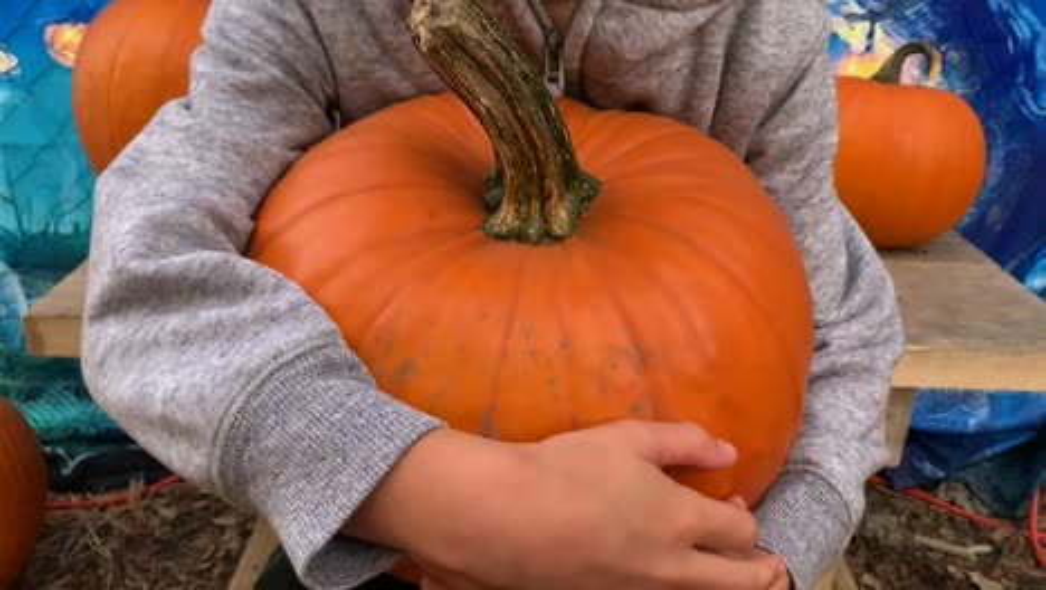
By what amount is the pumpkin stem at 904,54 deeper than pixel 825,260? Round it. approximately 68 centimetres
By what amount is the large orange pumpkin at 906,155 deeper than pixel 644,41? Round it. approximately 68 centimetres
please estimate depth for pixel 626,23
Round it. approximately 124 centimetres
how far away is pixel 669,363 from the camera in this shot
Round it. approximately 109 centimetres
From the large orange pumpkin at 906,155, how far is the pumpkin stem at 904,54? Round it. approximately 14 centimetres
